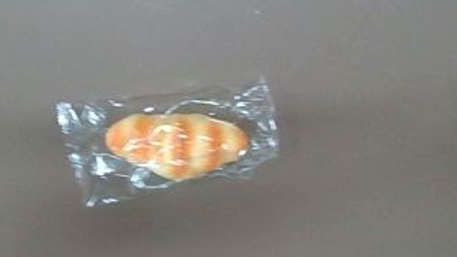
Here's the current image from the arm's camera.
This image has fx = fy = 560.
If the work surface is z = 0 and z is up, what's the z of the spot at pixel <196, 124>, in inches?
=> It's 1.1 inches up.
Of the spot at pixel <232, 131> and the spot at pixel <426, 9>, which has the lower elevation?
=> It's the spot at pixel <426, 9>.
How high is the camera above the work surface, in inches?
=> It's 21.0 inches up.
